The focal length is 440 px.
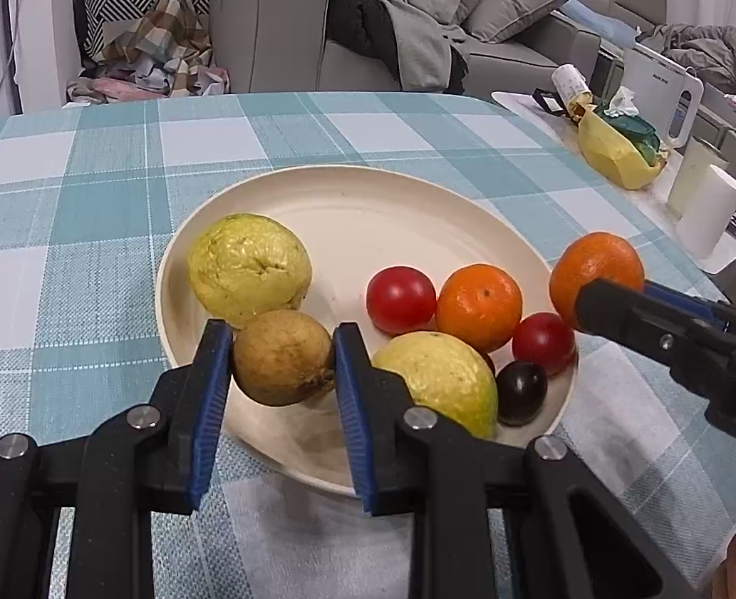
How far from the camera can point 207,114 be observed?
336 millimetres

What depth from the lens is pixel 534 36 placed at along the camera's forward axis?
146.3 centimetres

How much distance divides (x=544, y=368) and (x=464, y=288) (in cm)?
5.1

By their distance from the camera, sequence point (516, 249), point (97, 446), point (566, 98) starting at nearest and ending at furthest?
point (97, 446) → point (516, 249) → point (566, 98)

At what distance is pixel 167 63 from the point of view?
119.2 centimetres

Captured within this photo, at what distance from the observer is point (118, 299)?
0.610 ft

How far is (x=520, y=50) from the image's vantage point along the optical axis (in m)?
1.364

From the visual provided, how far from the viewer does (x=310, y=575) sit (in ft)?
0.423

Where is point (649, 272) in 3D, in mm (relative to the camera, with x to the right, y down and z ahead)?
(231, -9, 304)

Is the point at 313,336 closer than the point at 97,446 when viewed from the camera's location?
No

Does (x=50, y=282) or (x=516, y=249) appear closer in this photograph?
(x=50, y=282)

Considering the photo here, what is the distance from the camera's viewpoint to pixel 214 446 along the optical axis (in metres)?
0.088

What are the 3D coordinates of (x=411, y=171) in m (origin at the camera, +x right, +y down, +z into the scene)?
(0.035, -0.097, 0.327)

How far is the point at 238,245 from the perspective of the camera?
15.9cm

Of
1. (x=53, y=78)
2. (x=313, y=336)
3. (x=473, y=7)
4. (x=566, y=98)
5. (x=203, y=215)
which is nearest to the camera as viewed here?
(x=313, y=336)

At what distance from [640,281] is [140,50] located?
62.20 inches

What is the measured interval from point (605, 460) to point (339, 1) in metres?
1.075

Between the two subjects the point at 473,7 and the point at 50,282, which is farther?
the point at 473,7

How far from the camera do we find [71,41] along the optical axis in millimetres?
988

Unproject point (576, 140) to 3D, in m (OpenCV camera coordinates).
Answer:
(0.415, -0.277, 0.737)

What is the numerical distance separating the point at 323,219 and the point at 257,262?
0.316 ft

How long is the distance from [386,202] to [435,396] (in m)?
0.159

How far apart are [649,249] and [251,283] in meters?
0.340
